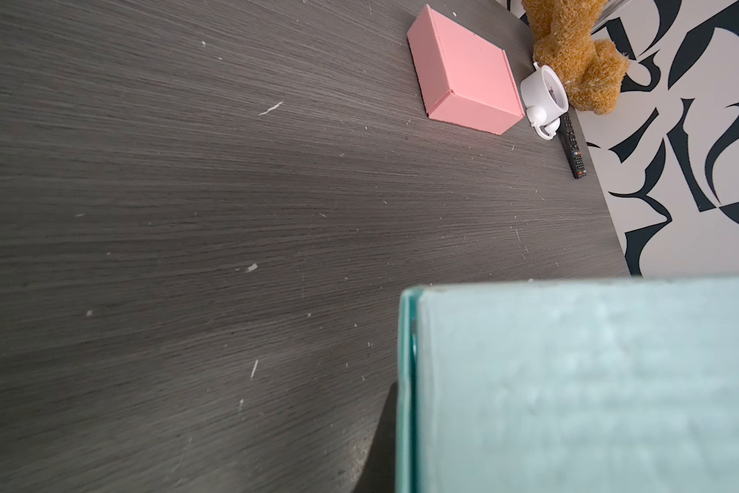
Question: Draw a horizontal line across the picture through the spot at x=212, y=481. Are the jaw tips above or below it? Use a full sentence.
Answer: The jaw tips appear above the spot at x=212, y=481 in the picture.

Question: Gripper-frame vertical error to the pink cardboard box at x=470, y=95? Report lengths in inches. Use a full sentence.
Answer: The TCP, moving up or down in gripper coordinates to center on the pink cardboard box at x=470, y=95, needs to go 2.6 inches up.

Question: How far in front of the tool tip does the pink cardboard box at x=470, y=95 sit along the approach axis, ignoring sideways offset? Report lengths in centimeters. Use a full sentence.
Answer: The fingertips would draw level with the pink cardboard box at x=470, y=95 after a forward move of 30.3 centimeters.

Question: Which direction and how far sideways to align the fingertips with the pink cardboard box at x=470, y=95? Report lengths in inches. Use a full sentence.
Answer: In the left-right direction, the pink cardboard box at x=470, y=95 is displaced from the claw by 2.6 inches to the right.

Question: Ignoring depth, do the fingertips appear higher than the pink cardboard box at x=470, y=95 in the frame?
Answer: No.

